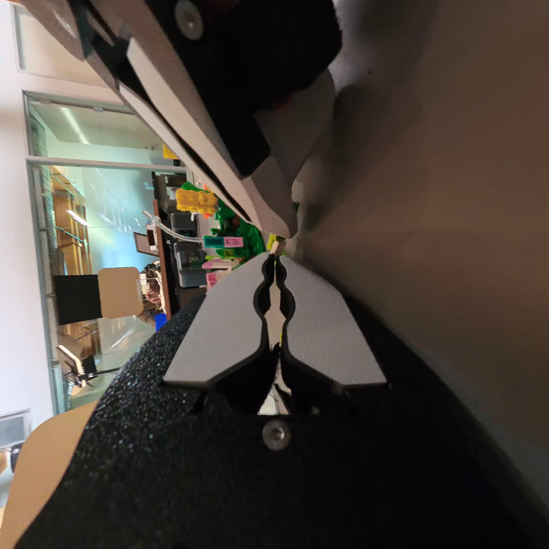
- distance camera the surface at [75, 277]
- 1.376 meters
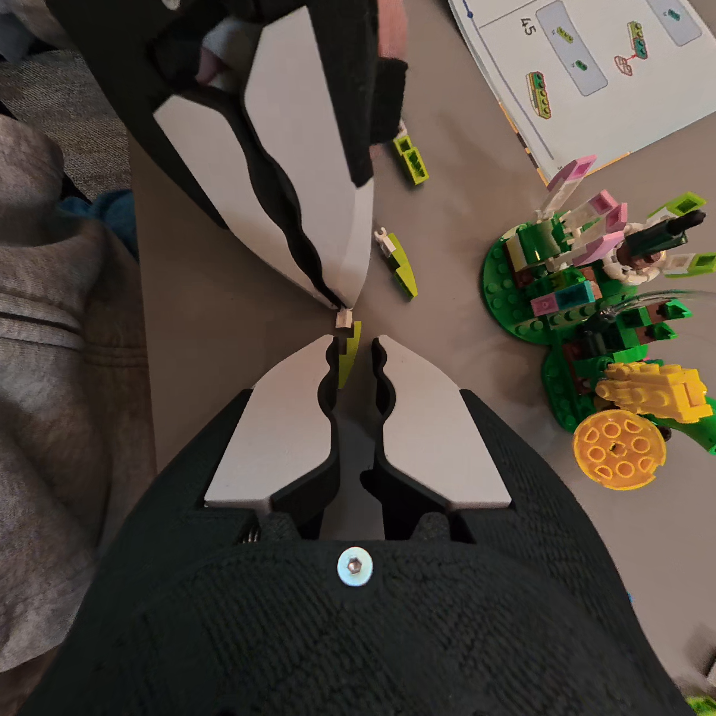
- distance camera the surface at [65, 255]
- 0.147 meters
